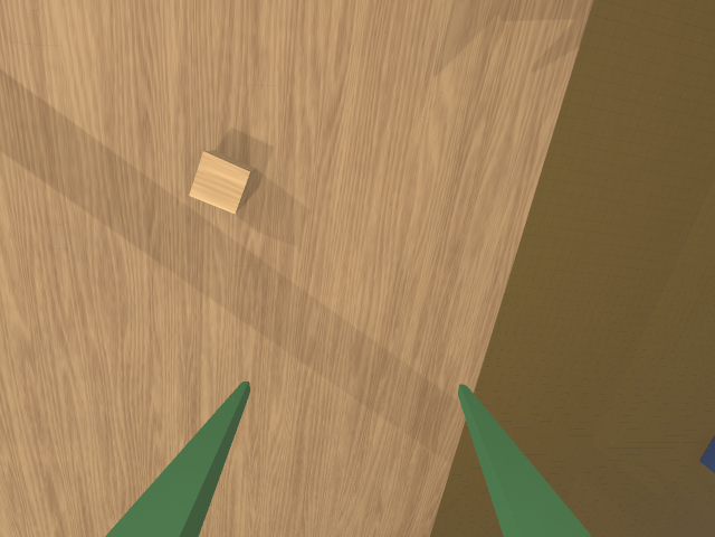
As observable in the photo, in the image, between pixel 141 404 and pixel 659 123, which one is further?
pixel 659 123

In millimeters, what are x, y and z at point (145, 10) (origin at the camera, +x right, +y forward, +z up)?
(-169, 275, 205)

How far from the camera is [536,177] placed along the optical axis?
0.368 m

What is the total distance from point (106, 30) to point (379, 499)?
61.2cm

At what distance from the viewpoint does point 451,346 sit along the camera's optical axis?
0.426 meters

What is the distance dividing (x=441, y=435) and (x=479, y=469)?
118.9 cm

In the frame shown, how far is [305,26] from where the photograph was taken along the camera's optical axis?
294mm

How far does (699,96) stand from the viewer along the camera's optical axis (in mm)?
1025

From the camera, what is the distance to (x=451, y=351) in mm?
428

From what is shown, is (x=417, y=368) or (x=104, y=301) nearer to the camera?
(x=104, y=301)

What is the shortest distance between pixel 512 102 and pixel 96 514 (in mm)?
679

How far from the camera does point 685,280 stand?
1247 mm

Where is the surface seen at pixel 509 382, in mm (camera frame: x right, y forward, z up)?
(570, 1290, -424)

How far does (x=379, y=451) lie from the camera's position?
46.6 centimetres

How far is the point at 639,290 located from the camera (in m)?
1.233

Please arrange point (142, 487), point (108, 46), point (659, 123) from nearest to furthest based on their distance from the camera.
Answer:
point (108, 46)
point (142, 487)
point (659, 123)

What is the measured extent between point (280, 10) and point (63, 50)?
17.7cm
